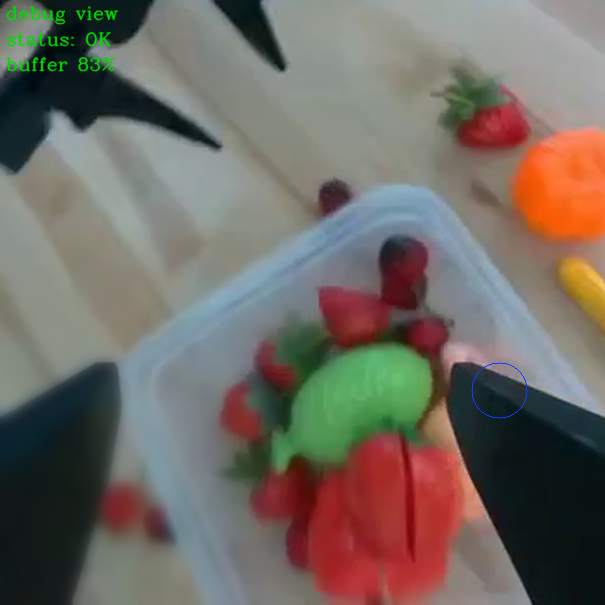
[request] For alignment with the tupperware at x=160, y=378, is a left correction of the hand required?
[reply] yes
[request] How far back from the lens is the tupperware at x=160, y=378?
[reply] roughly 32.7cm
